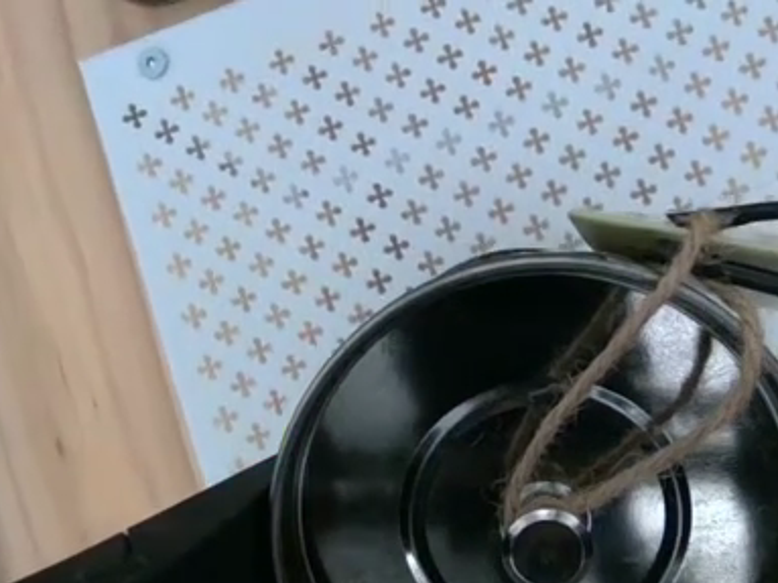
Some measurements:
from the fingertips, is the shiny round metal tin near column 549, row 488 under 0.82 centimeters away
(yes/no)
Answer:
No
